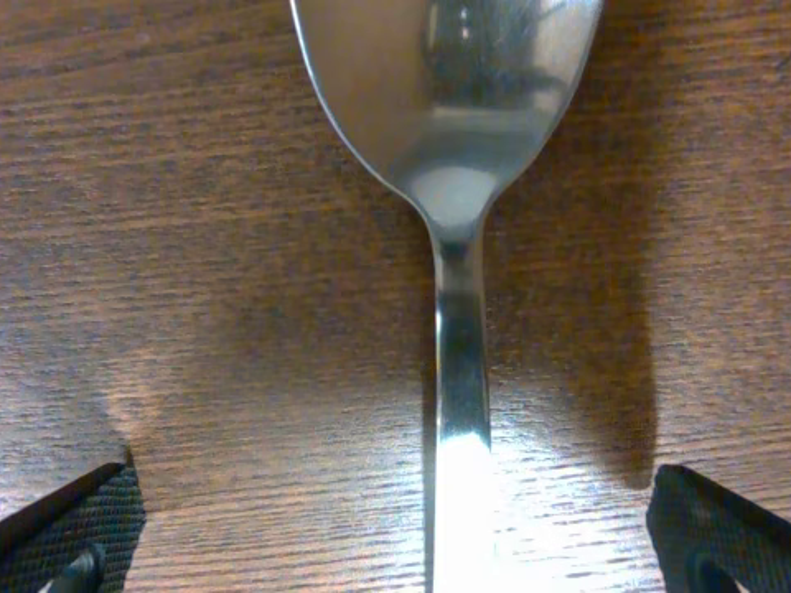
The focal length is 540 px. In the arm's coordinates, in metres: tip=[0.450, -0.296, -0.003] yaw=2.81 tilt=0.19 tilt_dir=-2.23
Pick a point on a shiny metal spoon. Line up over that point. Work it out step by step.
Shiny metal spoon: at (444, 74)
Where the gripper would land: (386, 477)
Gap right in the picture: about 0.006 m
Gap up in the picture: about 0.068 m
Picture right, in the arm's axes = (cos(yaw), sin(yaw)) = (cos(2.81), sin(2.81)) = (-0.946, 0.326)
Picture up, in the arm's axes = (-sin(yaw), cos(yaw)) = (-0.326, -0.946)
Move = gap right * picture right + gap up * picture up = 0.006 * (-0.946, 0.326) + 0.068 * (-0.326, -0.946) = (-0.028, -0.062) m
Target = tip + move = (0.450, -0.296) + (-0.028, -0.062) = (0.422, -0.358) m
Length of the move = sqrt((-0.028)^2 + (-0.062)^2) = 0.068 m
Already lined up (within 0.02 m)? 0.068 >= 0.02, so no
